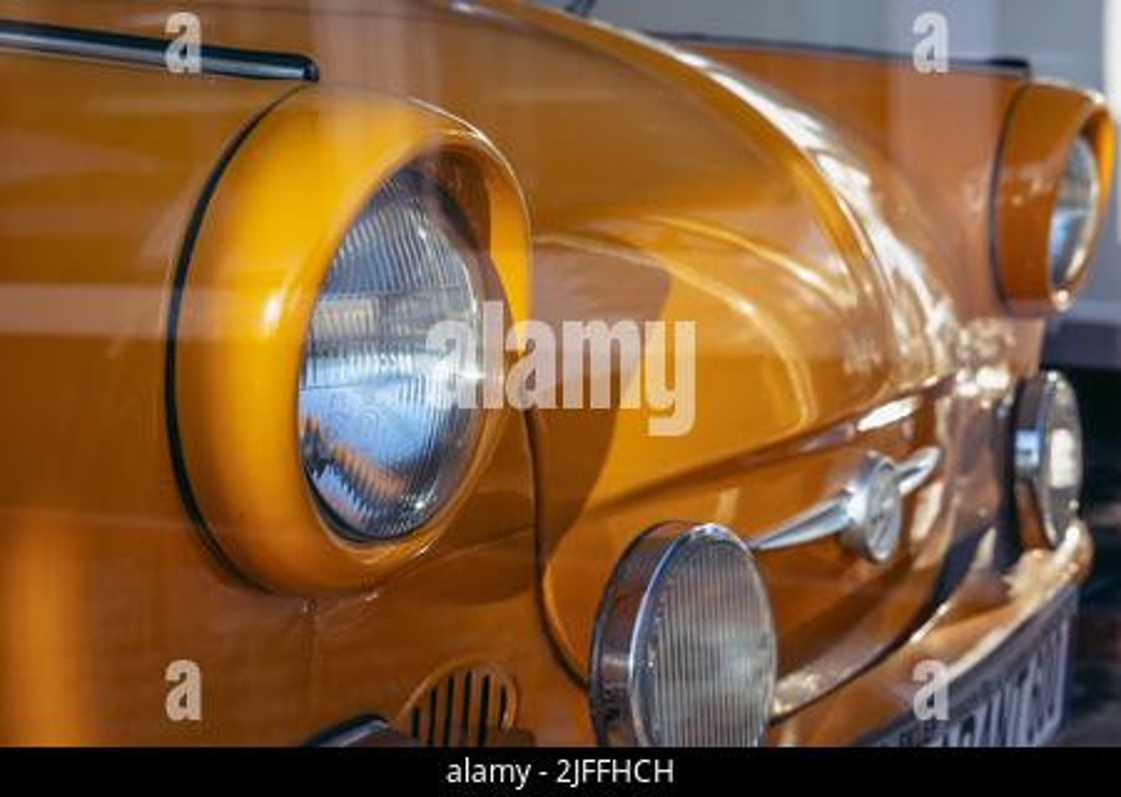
How far into the scene is the license plate, counting from the camera?
Answer: 1.9 meters
Depth of the round fog light seen at [683, 643] from the viewer?
Answer: 1.5 meters
Estimate the camera's range to the front bumper.
Answer: 1.9 meters
From this vantage point, how far off is the headlight glass lens seen at [389, 364]?
Answer: 1.3 meters
Which one is closer up, pixel [828, 442] or pixel [526, 419]?
Answer: pixel [526, 419]
Of the two, pixel [272, 447] and pixel [726, 489], which is closest to the camera?
Answer: pixel [272, 447]
What's the distance to the chrome emblem seen at [860, 509] from the camera position?
Answer: 1.8 meters
